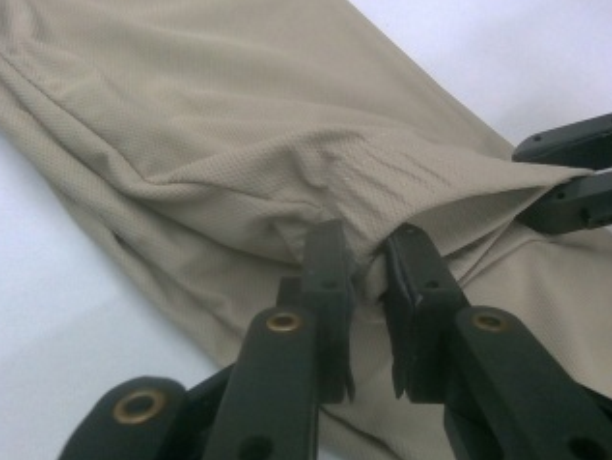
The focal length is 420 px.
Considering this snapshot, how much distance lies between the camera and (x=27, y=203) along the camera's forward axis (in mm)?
140

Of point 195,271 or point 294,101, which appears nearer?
point 195,271

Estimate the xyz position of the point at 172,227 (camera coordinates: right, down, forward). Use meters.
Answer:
(-0.040, -0.001, 0.127)

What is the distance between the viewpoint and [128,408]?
56mm

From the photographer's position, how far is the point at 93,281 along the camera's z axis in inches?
5.15

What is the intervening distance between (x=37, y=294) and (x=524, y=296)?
16.4 centimetres

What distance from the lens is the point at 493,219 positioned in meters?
0.14

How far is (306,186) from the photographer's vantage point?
4.97 inches

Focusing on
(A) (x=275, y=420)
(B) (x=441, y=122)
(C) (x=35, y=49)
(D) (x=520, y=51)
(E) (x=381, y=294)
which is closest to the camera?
(A) (x=275, y=420)

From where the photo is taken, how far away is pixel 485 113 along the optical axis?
0.22 m

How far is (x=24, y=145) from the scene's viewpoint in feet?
0.48

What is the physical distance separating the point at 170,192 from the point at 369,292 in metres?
0.06

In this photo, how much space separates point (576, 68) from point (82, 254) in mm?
310

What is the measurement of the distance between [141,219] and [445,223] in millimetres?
90

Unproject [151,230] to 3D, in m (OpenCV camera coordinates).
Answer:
(-0.044, 0.000, 0.122)

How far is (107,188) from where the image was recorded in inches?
5.16

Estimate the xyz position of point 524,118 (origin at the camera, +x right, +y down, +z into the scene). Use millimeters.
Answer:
(121, -62, 227)

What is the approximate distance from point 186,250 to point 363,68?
145mm

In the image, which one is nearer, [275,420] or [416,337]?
[275,420]

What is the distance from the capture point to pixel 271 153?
0.12m

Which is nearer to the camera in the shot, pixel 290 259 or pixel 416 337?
pixel 416 337

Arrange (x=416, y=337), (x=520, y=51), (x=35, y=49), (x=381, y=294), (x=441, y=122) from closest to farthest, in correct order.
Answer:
(x=416, y=337)
(x=381, y=294)
(x=35, y=49)
(x=441, y=122)
(x=520, y=51)

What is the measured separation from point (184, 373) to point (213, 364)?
1.3cm
